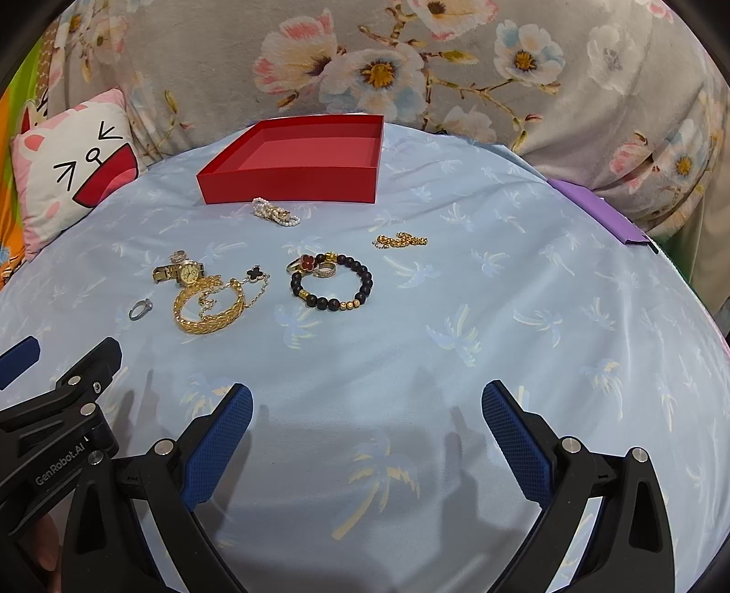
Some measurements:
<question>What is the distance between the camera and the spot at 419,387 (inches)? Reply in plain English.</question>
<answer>The camera is separated from the spot at 419,387 by 6.0 inches.</answer>
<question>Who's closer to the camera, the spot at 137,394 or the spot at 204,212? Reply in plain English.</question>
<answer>Between the spot at 137,394 and the spot at 204,212, the one more in the foreground is the spot at 137,394.</answer>
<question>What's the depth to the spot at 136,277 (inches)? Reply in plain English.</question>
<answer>The camera depth at the spot at 136,277 is 8.6 inches.</answer>
